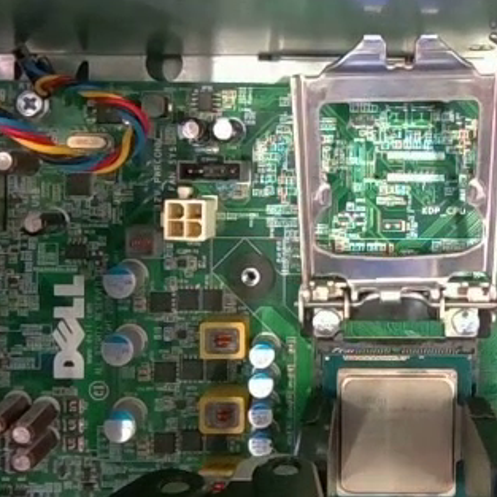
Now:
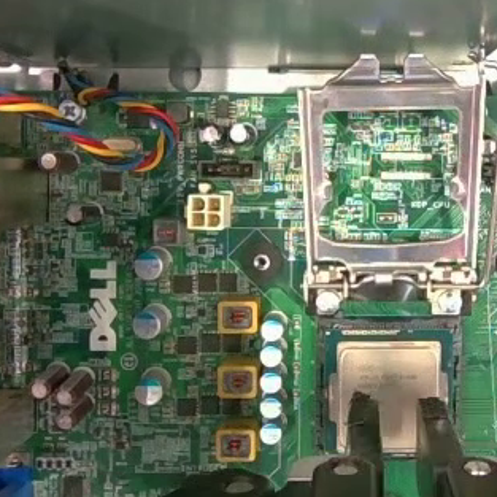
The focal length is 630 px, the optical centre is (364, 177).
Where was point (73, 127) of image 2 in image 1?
[10, 119]
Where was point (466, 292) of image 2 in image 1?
[484, 312]
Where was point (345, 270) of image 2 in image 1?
[346, 286]
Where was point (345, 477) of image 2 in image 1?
on the gripper
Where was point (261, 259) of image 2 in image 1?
[249, 273]
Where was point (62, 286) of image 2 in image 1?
[22, 304]
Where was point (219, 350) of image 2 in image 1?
[202, 377]
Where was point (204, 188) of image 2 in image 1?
[184, 192]
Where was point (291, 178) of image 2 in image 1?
[284, 181]
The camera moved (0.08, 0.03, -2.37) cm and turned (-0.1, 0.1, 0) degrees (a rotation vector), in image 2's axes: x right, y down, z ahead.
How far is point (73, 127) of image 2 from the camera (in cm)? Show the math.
Match in image 1: (10, 119)
Lens distortion: small
With the camera's turn undone = (10, 119) rotated by (0.1, -0.1, 0) degrees = (8, 118)
Parallax in x = 8 - 73 = -65 px
Pixels from centre = 8 - 364 = -356 px
Depth = (focal length * move right - pixels from centre * move ahead) / parallax = (630 * 0.08 - (-356) * (-2.37)) / (-65) = (50.4 - 843.72) / (-65) = -793.32 / (-65) = 12.2 cm
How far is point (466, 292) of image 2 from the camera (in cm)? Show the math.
Match in image 1: (484, 312)
Lens distortion: small
With the camera's turn undone = (484, 312) rotated by (0.1, -0.1, 0) degrees = (483, 311)
Parallax in y = 311 - 292 = 19 px
Pixels from centre = 311 - 177 = 134 px
Depth = (focal length * move down - pixels from centre * move ahead) / parallax = (630 * 0.03 - 134 * (-2.37)) / 19 = (18.9 - (-317.58)) / 19 = 336.48 / 19 = 17.7 cm
